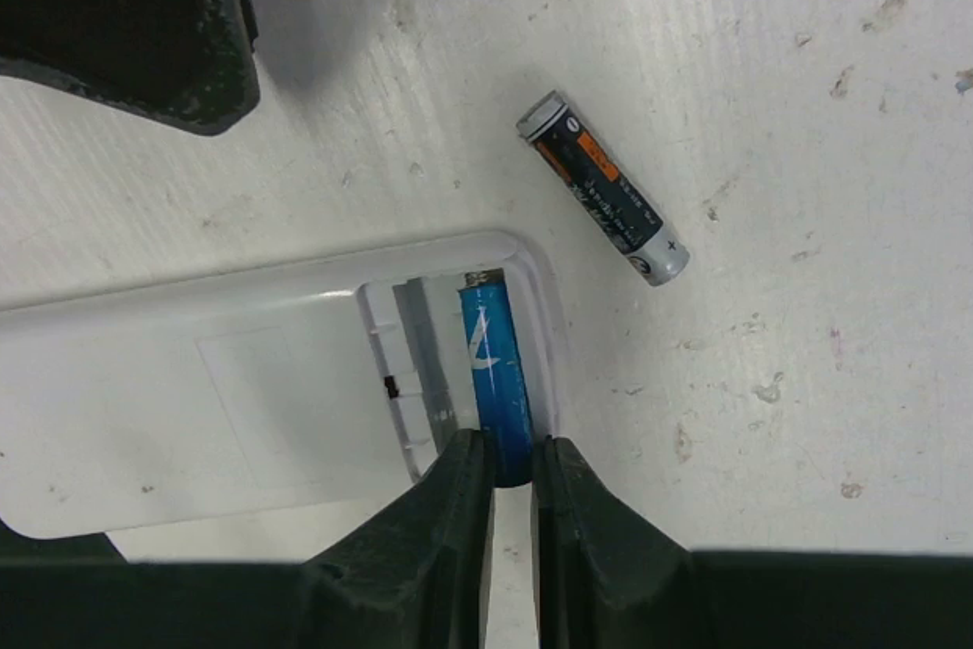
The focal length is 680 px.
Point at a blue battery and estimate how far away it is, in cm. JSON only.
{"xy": [487, 308], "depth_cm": 13.3}
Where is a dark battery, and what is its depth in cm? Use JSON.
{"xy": [551, 129], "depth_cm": 12.1}
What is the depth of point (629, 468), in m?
0.17
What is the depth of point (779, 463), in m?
0.16
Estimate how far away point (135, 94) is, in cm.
9.2
